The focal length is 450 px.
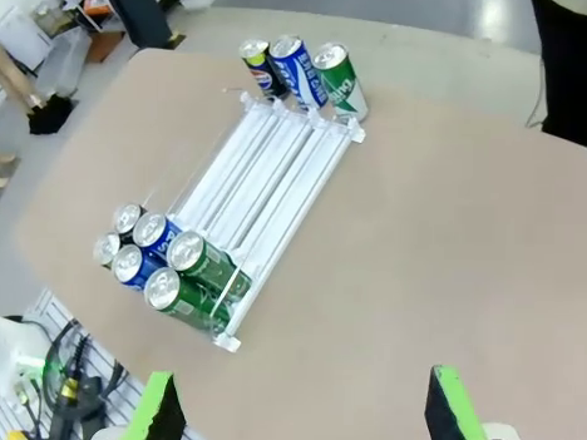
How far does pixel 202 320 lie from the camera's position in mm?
567

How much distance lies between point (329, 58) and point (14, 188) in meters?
2.987

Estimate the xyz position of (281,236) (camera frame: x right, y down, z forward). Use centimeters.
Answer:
(-1.7, 2.3, 65.6)

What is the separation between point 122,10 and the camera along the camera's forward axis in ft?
7.593

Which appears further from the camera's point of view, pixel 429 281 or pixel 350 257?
pixel 350 257

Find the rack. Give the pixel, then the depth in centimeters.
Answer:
[269,173], 71.9 centimeters

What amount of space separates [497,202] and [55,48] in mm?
3779

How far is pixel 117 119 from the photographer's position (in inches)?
38.62

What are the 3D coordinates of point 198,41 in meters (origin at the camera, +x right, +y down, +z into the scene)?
(-0.586, -1.091, 2.619)

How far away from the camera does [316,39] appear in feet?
7.257

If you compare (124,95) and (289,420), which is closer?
(289,420)

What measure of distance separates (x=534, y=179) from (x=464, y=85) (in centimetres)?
134.9

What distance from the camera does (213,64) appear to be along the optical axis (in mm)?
925

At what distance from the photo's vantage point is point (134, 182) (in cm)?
85.1

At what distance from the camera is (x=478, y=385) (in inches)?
18.55

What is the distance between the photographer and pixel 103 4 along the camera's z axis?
292.4cm

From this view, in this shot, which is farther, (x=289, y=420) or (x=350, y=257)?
(x=350, y=257)

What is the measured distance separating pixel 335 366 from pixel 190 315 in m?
0.192
